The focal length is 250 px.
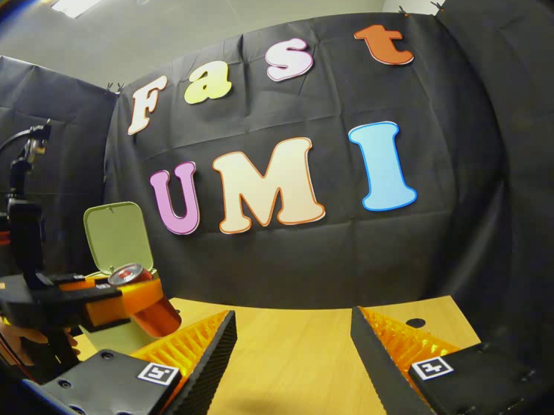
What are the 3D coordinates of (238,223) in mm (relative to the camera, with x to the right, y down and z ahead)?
(-131, 64, 809)

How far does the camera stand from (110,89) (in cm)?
109.7

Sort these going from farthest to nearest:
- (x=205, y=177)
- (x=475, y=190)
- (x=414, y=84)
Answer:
1. (x=205, y=177)
2. (x=414, y=84)
3. (x=475, y=190)

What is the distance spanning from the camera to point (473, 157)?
539 millimetres

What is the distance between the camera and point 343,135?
27.56 inches

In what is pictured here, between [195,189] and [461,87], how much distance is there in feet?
3.556

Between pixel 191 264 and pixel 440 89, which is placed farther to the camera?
pixel 191 264

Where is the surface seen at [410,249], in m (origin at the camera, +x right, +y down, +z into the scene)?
(0.389, 0.144, 0.613)

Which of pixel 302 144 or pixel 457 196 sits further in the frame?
pixel 302 144

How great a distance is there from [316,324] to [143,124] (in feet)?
4.073

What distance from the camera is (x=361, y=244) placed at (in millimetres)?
667

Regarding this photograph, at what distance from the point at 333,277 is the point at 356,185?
0.327 m

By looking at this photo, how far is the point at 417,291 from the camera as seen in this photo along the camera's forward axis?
60.7 cm

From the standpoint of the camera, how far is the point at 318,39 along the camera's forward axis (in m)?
0.747

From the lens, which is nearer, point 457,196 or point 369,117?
point 457,196

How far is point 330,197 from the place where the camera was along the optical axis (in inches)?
27.73

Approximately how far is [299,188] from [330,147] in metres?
0.178

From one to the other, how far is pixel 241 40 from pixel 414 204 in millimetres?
1113

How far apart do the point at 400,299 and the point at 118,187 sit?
1383mm

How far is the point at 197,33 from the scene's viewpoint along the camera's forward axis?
4.244ft

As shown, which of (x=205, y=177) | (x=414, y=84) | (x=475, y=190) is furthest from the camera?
(x=205, y=177)

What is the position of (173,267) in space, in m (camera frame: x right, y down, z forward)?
(-0.446, 0.288, 0.926)

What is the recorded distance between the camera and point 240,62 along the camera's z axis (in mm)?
858
